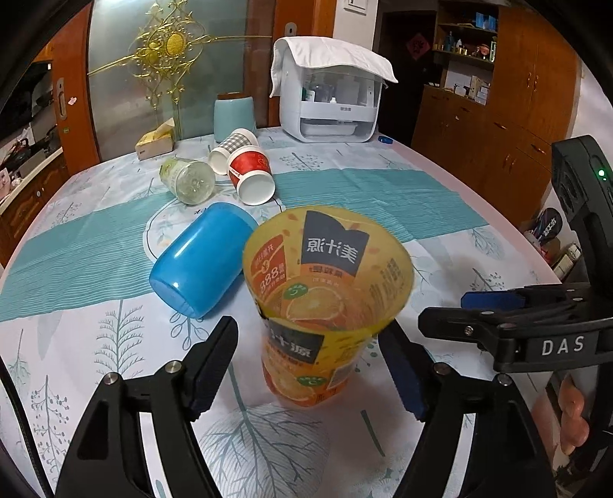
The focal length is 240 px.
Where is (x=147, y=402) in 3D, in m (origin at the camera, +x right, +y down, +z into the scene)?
(-0.056, 0.051, 0.058)

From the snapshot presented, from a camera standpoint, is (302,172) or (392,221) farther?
(302,172)

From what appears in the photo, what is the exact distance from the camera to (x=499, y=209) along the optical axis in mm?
1234

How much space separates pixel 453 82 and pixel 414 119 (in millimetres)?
602

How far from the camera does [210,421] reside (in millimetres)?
131

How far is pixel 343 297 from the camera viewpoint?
0.119 m

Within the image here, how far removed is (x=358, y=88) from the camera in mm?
496

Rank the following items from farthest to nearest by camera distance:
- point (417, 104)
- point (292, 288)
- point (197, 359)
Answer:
point (417, 104) → point (292, 288) → point (197, 359)

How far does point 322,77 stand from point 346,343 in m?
0.592

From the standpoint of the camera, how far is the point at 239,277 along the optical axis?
9.05 inches

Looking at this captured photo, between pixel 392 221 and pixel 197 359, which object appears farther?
pixel 392 221

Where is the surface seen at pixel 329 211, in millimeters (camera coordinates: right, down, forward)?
(11, -23, 107)

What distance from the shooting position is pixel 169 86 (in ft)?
1.546

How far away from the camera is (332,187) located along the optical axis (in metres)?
0.384

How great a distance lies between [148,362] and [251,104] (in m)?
0.581

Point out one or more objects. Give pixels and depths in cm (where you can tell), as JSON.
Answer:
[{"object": "yellow-orange juice cup", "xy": [326, 306], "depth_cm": 12.1}, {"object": "checked paper cup", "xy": [232, 148]}, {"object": "glass jar", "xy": [187, 180]}, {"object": "white appliance", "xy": [330, 99], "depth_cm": 49.0}, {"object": "red paper cup", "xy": [250, 176], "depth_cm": 28.8}, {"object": "blue cup", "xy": [203, 260], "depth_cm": 17.6}]

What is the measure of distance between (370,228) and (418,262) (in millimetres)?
202

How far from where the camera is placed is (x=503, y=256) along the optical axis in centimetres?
29.8
